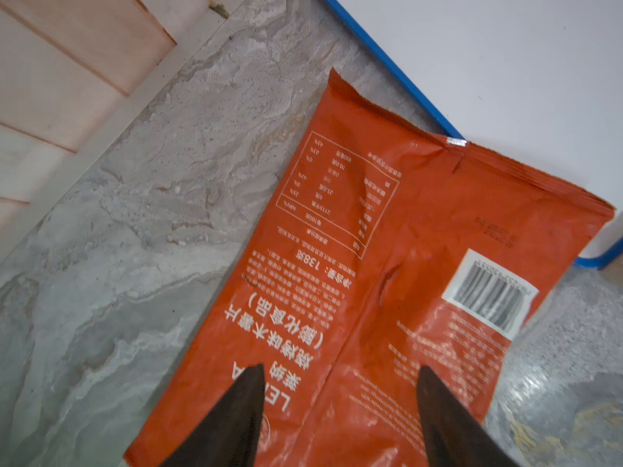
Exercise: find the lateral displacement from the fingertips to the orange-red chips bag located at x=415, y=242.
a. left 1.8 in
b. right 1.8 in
b
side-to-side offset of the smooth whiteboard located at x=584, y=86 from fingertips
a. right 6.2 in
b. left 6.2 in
a
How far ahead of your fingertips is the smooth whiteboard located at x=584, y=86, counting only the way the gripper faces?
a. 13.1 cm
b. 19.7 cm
a
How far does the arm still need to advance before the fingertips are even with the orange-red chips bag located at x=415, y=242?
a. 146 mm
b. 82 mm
b
